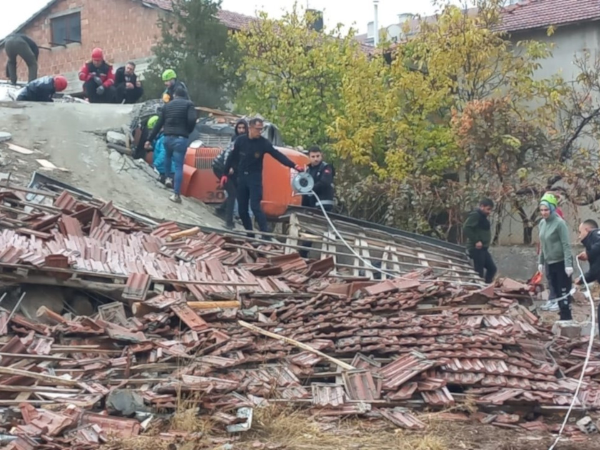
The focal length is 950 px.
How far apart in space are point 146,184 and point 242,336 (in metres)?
7.32

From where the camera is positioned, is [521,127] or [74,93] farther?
[74,93]

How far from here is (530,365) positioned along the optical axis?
8.92 metres

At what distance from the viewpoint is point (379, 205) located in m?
18.9

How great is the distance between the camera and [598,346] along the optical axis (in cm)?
1056

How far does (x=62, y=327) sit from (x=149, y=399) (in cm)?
150

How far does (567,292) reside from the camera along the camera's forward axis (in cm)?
1137

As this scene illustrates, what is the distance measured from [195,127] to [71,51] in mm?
16449

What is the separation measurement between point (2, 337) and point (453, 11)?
1427cm

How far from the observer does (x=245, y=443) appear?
690 cm

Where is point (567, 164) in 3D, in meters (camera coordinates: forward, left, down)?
(19.45, -5.44, -1.24)

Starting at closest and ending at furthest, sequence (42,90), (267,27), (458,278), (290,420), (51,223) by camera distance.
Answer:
1. (290,420)
2. (51,223)
3. (458,278)
4. (42,90)
5. (267,27)

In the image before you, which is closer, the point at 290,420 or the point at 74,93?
the point at 290,420

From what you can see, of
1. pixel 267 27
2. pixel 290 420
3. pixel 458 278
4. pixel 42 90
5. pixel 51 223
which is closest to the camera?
pixel 290 420

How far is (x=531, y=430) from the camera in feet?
25.7

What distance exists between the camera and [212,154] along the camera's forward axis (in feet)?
50.2

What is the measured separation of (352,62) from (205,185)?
733 centimetres

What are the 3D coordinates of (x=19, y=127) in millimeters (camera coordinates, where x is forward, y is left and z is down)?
(16327, 4899, -1696)

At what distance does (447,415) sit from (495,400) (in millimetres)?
557

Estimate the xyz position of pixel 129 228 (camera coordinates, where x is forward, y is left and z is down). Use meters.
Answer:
(11.32, 2.06, 0.04)

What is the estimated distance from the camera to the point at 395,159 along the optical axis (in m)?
20.0

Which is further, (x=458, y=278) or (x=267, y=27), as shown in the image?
(x=267, y=27)

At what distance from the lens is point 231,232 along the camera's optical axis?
41.2 ft
